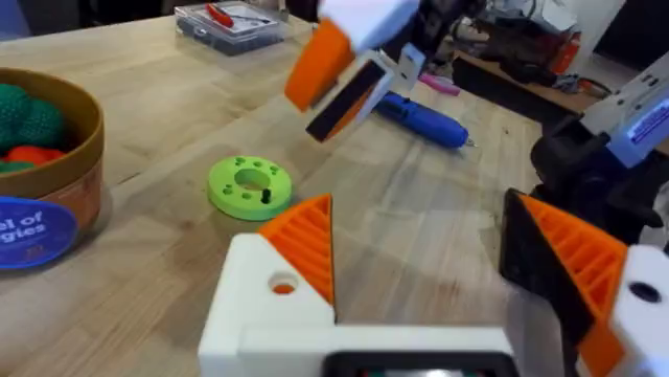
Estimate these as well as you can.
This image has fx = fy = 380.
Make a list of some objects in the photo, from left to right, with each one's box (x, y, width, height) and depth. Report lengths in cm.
- brown bucket: [0, 68, 103, 171]; 25.3 cm
- green toy vegetable: [0, 84, 64, 69]; 27.7 cm
- red toy vegetable: [4, 146, 61, 19]; 27.6 cm
- clear plastic box: [175, 1, 109, 55]; 71.9 cm
- red tool: [206, 3, 28, 24]; 68.1 cm
- green plastic disc: [208, 156, 84, 65]; 41.3 cm
- blue screwdriver: [374, 91, 102, 58]; 61.3 cm
- pink plastic object: [419, 73, 42, 23]; 85.1 cm

